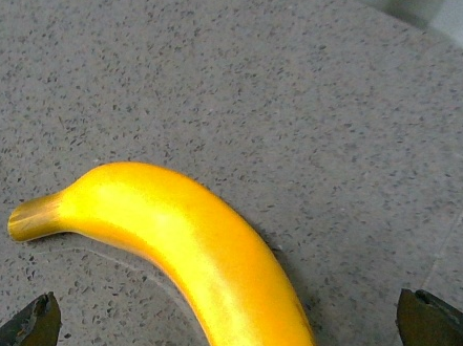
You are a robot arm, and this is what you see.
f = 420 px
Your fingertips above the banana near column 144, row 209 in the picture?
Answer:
no
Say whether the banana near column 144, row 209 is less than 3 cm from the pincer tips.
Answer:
no
